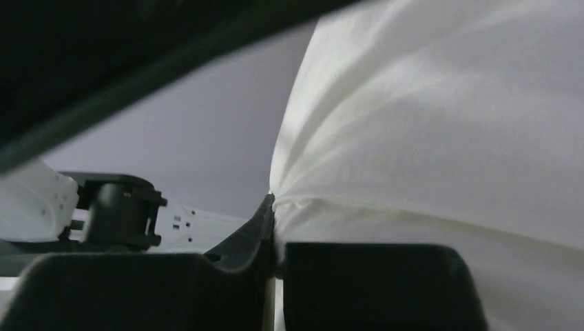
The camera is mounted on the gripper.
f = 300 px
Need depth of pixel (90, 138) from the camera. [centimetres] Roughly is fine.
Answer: 63 centimetres
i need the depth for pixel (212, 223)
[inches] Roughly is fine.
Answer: 15 inches
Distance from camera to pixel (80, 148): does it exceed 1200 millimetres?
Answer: No
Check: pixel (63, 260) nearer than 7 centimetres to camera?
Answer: Yes
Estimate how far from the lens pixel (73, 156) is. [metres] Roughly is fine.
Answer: 0.64 metres
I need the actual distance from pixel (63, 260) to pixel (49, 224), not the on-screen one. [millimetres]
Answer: 332 millimetres
